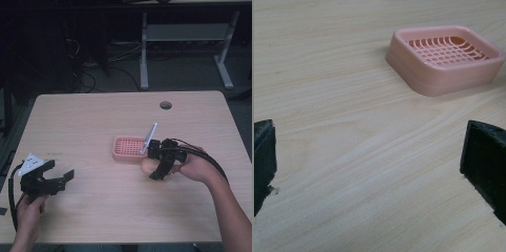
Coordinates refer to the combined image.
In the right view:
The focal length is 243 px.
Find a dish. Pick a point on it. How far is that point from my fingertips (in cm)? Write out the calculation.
Where the fingertips would meet: pixel (368, 134), depth: about 11.4 cm
Dish: pixel (445, 57), depth: about 29.0 cm
Ahead = object depth - fingertip depth = 29.0 - 11.4 = 17.6 cm
Right of the fingertips: about 10.7 cm
Down from the fingertips: about -8.1 cm
Distance = sqrt(ahead^2 + right^2 + down^2) = sqrt(17.6^2 + 10.7^2 + (-8.1)^2) = 22.1 cm
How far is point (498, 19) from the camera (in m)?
0.45
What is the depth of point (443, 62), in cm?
28.1
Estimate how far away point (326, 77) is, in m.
0.26
